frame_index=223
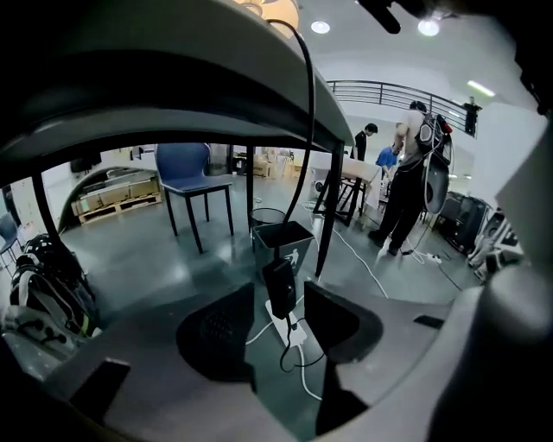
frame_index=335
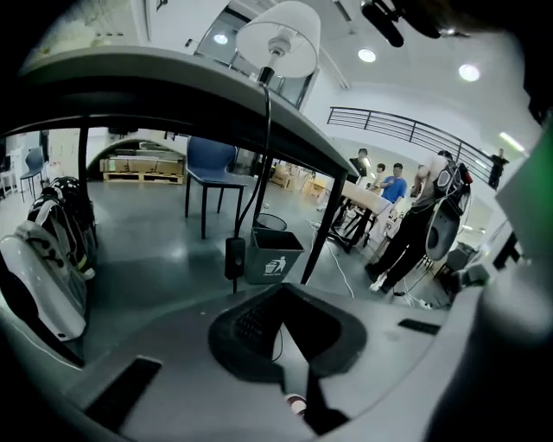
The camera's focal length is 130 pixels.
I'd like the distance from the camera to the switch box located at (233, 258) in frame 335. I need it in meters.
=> approx. 0.168 meters
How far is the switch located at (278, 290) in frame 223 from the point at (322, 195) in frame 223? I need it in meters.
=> approx. 1.577 meters
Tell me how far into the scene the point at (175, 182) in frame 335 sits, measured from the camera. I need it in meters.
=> approx. 1.592 meters
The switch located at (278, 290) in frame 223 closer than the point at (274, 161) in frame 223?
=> yes
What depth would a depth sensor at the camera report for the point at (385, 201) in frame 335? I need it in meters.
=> approx. 1.034 meters
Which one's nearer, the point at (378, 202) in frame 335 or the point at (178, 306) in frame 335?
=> the point at (178, 306) in frame 335
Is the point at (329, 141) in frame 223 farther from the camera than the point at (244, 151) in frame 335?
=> no
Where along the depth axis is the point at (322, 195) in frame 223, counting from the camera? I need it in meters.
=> approx. 1.545 meters
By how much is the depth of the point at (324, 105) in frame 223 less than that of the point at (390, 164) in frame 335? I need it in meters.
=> 3.371 meters
